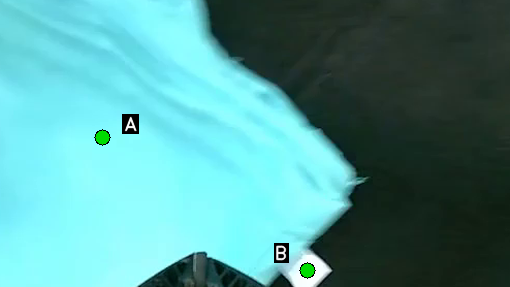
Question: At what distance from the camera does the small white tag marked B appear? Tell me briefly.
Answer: It's about 19.3 centimeters away.

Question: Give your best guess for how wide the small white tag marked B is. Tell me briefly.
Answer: The small white tag marked B: about 1.7 centimeters.

